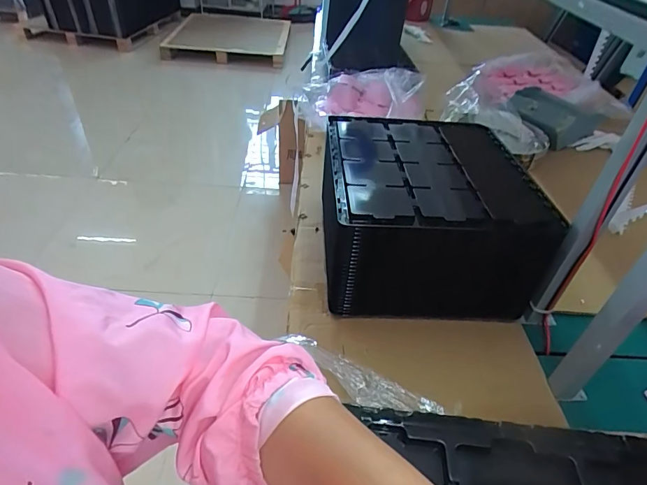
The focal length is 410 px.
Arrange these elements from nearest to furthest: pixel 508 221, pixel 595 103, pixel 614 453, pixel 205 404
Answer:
pixel 205 404
pixel 614 453
pixel 508 221
pixel 595 103

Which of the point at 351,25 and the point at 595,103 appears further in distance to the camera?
the point at 351,25

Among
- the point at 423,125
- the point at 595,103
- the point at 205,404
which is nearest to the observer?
the point at 205,404

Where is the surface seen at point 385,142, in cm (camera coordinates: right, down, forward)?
(12.1, -19.7, 80.6)

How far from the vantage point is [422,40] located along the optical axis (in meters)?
2.321

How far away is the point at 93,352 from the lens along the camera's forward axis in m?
0.199

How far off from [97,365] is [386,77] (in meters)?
1.397

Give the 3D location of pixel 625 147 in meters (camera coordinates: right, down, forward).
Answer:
(0.387, -0.121, 0.526)

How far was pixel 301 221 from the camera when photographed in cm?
88.9

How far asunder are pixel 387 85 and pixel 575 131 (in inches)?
24.25

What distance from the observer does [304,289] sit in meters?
0.749

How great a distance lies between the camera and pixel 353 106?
1.440 metres

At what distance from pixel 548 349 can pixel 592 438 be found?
0.373 m

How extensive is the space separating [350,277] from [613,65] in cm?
156.3

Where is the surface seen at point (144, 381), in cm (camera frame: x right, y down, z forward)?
(-9.0, 7.0, 20.6)

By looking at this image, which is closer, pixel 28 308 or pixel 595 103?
pixel 28 308

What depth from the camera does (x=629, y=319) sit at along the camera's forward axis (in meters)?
0.501

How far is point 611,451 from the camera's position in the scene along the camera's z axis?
34.1 cm

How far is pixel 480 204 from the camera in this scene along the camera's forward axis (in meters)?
0.663

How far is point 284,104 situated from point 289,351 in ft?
6.207

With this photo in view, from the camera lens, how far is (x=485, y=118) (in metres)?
1.209

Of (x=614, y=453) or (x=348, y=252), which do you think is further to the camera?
(x=348, y=252)
